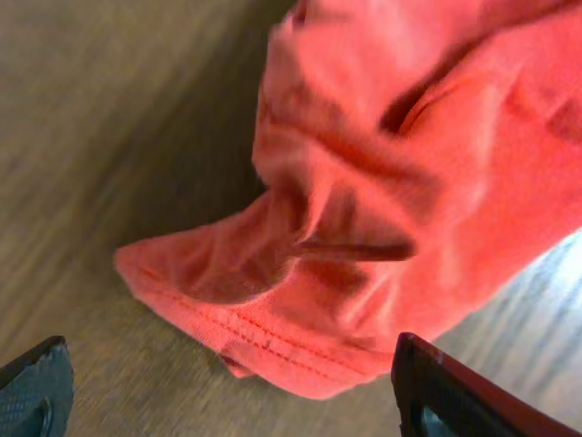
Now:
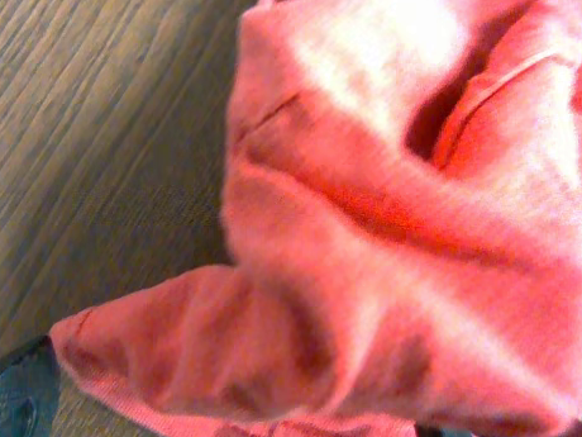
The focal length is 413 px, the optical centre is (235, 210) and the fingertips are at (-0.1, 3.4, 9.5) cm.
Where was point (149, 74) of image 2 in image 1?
[197, 68]
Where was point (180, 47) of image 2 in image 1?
[221, 50]
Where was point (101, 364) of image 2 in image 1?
[152, 274]
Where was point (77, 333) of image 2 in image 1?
[137, 255]
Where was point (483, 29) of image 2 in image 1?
[451, 51]
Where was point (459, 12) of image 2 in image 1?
[435, 39]
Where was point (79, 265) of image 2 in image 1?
[137, 209]
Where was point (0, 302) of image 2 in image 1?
[78, 231]
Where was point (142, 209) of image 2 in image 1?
[185, 171]
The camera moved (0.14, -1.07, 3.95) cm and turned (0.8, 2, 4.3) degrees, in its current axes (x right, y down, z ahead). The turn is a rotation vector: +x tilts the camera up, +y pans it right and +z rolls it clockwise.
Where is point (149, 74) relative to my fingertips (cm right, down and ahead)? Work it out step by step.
In image 1: (197, 68)
Lens distortion: small
Corrected for the turn = (197, 68) rotated by (-0.8, -2, -4.3) degrees = (172, 78)
Parallax in x = 172 − 149 = 23 px
Pixels from centre = 172 − 235 = -63 px
Depth = (focal length × move right − pixels from centre × move ahead) / parallax = (413 × 0.14 − (-63) × 3.95) / 23 = (57.82 − (-248.85)) / 23 = 306.67 / 23 = 13.3 cm
Right of the camera = (x − centre x) × depth / focal length = (149 − 235) × 13.3 / 413 = -2.8 cm
Down from the camera = (y − centre y) × depth / focal length = (74 − 210) × 13.3 / 413 = -4.4 cm
Offset = (right, down, depth) − fingertips = (-2.8, -4.4, 13.3) − (-0.1, 3.4, 9.5) = (-2.7, -7.8, 3.8) cm
Between the fingers? no
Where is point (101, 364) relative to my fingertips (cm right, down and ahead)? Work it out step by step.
In image 1: (152, 274)
Lens distortion: small
Corrected for the turn = (152, 274) rotated by (-0.8, -2, -4.3) degrees = (142, 287)
Parallax in y = 287 − 364 = -77 px
Pixels from centre = 287 − 210 = 77 px
Depth = (focal length × move down − pixels from centre × move ahead) / parallax = (413 × (-1.07) − 77 × 3.95) / (-77) = (-441.91 − 304.15) / (-77) = -746.06 / (-77) = 9.7 cm
Right of the camera = (x − centre x) × depth / focal length = (101 − 235) × 9.7 / 413 = -3.1 cm
Down from the camera = (y − centre y) × depth / focal length = (364 − 210) × 9.7 / 413 = 3.6 cm
Offset = (right, down, depth) − fingertips = (-3.1, 3.6, 9.7) − (-0.1, 3.4, 9.5) = (-3.0, 0.2, 0.2) cm
Between the fingers? maybe
